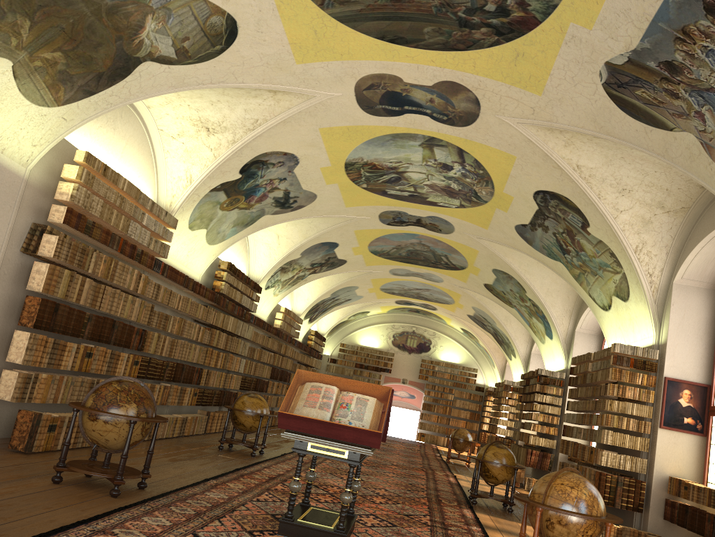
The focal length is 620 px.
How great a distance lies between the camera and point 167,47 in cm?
962

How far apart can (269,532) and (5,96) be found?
678cm

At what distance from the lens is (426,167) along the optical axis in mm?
15071

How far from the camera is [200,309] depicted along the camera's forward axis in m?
16.1

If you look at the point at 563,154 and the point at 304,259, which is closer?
the point at 563,154

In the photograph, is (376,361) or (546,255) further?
(376,361)

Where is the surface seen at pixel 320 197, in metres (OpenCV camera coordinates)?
(-1.05, -2.34, 17.42)

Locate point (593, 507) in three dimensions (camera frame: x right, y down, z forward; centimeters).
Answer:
(272, 261, 713)

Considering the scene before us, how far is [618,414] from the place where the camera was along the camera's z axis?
14.2m

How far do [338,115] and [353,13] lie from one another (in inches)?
134

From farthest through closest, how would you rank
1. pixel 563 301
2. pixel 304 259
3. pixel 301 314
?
pixel 301 314
pixel 304 259
pixel 563 301

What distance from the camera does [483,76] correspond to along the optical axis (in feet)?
34.4

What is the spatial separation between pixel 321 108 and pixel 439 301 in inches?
809

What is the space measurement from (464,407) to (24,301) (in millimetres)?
30110

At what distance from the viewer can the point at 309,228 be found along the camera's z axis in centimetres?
2040

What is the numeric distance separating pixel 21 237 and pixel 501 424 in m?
22.2

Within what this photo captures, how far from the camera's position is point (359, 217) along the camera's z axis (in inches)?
772

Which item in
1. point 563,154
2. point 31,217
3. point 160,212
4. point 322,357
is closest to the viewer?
point 31,217

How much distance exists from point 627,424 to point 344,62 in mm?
8687

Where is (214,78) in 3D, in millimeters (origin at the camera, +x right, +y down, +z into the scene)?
(-2495, -3511, 10764)

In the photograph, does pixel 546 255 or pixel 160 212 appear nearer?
pixel 160 212

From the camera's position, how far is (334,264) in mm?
24897

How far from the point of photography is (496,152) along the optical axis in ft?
42.7
